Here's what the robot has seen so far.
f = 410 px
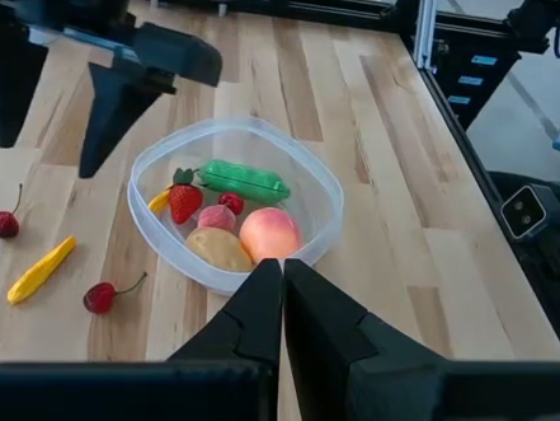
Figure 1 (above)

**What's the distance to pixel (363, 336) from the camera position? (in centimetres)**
6.6

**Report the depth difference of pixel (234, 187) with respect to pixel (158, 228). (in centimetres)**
5.3

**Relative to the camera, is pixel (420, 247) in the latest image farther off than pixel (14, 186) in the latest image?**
yes

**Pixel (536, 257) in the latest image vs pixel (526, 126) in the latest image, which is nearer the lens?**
pixel (536, 257) in the latest image

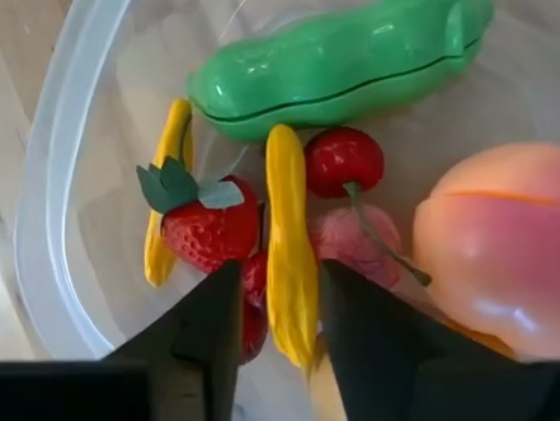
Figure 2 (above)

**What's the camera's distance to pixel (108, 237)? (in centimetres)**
16.0

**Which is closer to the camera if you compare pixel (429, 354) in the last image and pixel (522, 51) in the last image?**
pixel (429, 354) in the last image

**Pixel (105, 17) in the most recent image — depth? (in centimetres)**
15.3

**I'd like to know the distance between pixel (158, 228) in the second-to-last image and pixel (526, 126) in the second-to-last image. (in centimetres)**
240.6

